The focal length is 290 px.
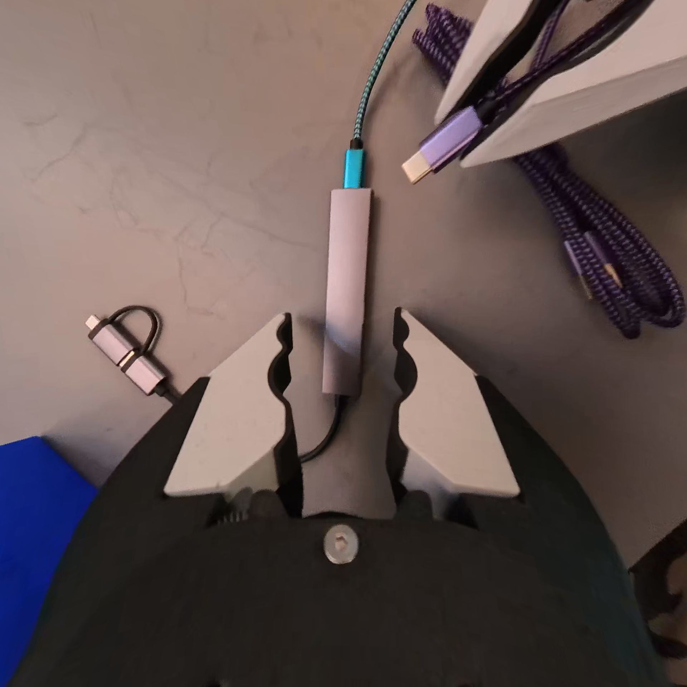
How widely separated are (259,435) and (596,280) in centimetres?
15.9

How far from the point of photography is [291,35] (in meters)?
0.144

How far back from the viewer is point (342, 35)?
14.2cm

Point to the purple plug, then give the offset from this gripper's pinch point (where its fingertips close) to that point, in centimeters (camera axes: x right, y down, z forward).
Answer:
(442, 148), offset (3.2, -4.7, -5.9)

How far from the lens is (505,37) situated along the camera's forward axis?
73mm

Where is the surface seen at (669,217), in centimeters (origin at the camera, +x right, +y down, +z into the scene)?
(15.0, -5.8, 13.3)

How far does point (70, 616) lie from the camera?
0.045 meters

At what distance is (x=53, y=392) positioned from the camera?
18.4 cm

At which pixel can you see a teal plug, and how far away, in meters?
[353, 169], 0.142 meters

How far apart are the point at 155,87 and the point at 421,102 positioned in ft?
0.466

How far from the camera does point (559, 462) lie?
0.066 m

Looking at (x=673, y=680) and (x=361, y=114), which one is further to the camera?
(x=673, y=680)

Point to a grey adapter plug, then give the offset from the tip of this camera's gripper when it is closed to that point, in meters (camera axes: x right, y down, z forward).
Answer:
(126,353), offset (-0.127, 0.021, 0.017)

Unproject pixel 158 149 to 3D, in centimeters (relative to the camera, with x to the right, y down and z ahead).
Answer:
(-10.2, -10.7, 15.9)

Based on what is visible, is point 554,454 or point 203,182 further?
point 203,182

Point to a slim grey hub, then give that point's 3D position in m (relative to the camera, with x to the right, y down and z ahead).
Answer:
[347,260], at (0.002, -0.044, 0.151)

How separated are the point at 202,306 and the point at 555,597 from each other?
17.7 centimetres

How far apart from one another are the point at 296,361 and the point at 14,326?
0.184 meters

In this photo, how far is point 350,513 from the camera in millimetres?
169

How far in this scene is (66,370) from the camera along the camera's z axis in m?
0.182

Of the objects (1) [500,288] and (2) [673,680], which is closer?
(1) [500,288]
